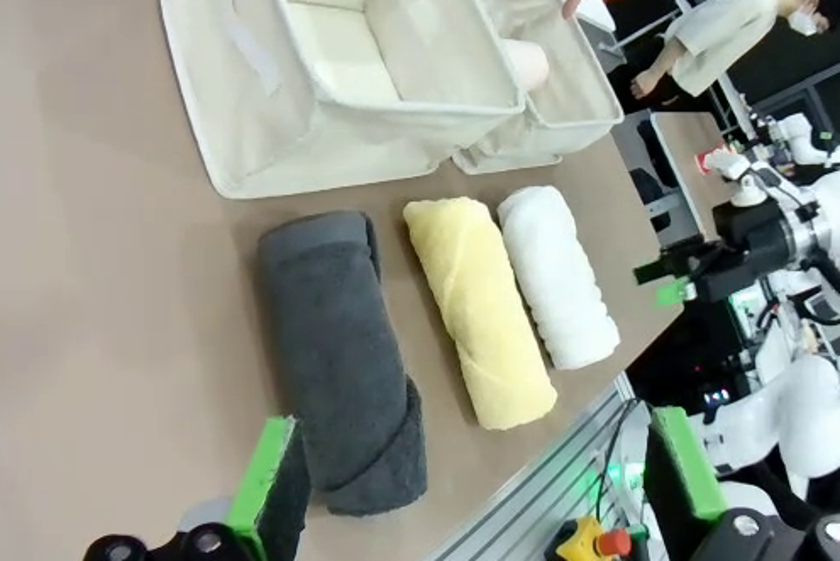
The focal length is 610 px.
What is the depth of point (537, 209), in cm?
67.3
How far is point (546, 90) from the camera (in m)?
0.89
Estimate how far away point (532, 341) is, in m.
0.56
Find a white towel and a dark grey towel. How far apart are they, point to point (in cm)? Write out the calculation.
White towel: pixel (549, 261), depth ≈ 66.3 cm
Dark grey towel: pixel (354, 397), depth ≈ 38.4 cm
Gap across the image ≈ 18.3 cm
Depth gap = 66.3 - 38.4 = 27.9 cm
Distance = √(gap across the image² + depth gap²) = √(18.3² + 27.9²) = 33.4 cm
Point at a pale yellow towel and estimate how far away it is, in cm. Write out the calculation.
Location: (459, 248)
Edge pixels: (442, 200), (525, 422)
Size in the image = √((525 - 442)² + (422 - 200)²) = 237 px
Physical size ≈ 21.2 cm
Distance from the camera = focal length × physical size / size in the image = 610 × 21.2 / 237 = 54.6 cm
